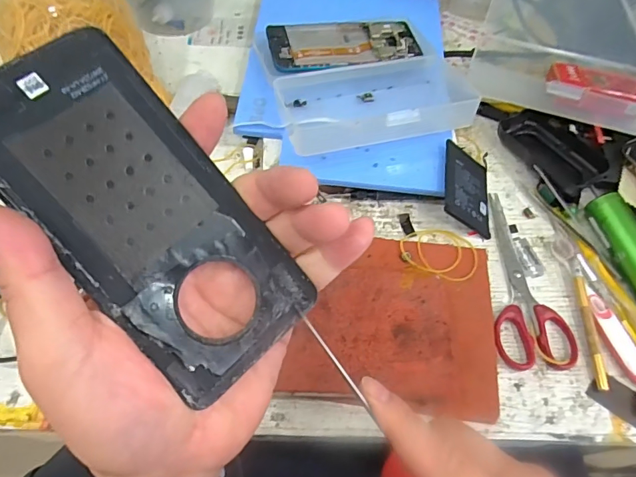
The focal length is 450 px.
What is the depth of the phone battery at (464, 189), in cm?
42.9
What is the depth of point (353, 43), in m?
0.474
